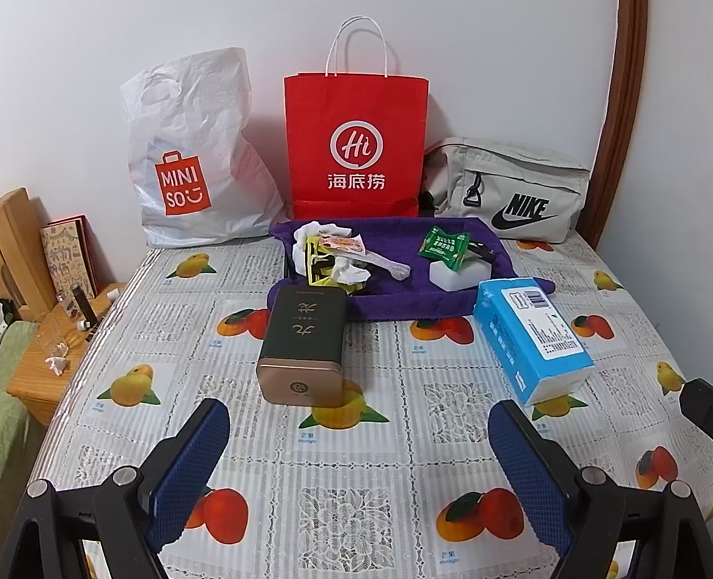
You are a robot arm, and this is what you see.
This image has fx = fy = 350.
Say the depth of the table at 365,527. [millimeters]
approximately 244 mm
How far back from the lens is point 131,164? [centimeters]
approximately 47.7 cm
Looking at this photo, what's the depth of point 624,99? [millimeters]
approximately 537 mm
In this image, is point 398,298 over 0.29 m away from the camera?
yes
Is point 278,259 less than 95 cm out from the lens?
yes
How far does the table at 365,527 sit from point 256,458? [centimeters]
approximately 11.8 cm
